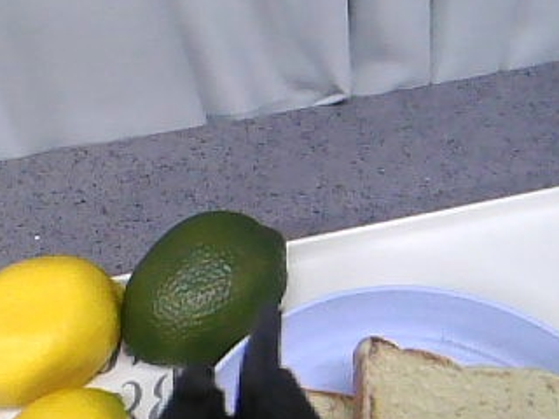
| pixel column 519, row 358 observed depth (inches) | 16.7 |
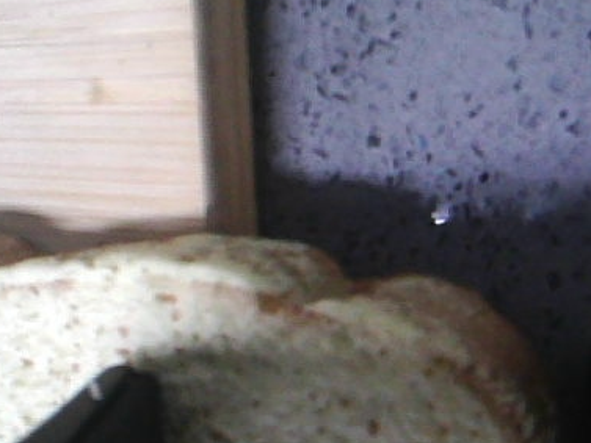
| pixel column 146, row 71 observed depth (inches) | 5.4 |
